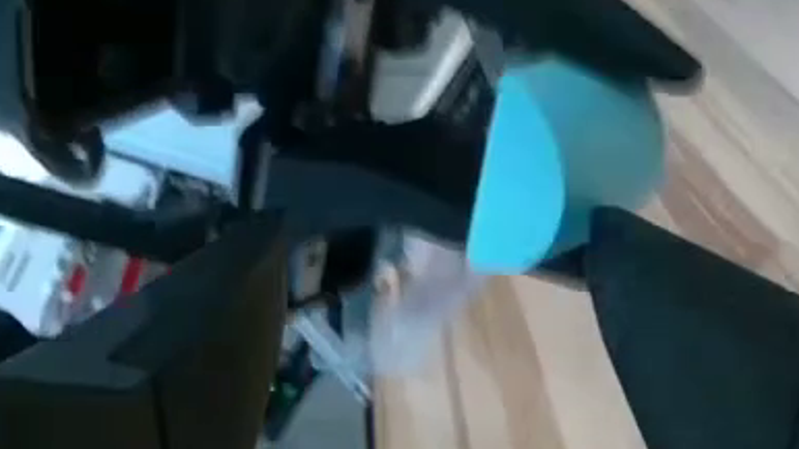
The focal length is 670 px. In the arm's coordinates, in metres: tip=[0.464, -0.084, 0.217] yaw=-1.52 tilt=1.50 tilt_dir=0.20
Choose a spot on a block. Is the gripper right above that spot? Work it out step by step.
Block: pixel (561, 166)
Where the gripper would land: (523, 271)
Gap right in the picture ≈ 0.018 m
Gap up in the picture ≈ 0.004 m
Picture right, in the arm's axes = (cos(yaw), sin(yaw)) = (cos(-1.52), sin(-1.52)) = (0.051, -0.999)
Picture up, in the arm's axes = (-sin(yaw), cos(yaw)) = (0.999, 0.051)
Move = gap right · picture right + gap up · picture up = 0.018 · (0.051, -0.999) + 0.004 · (0.999, 0.051) = (0.005, -0.018) m
Target = tip + move = (0.464, -0.084) + (0.005, -0.018) = (0.469, -0.102) m
Distance to move = √(0.005² + (-0.018)²) = 0.019 m
Lined up (within 0.02 m)? 0.019 < 0.02, so yes
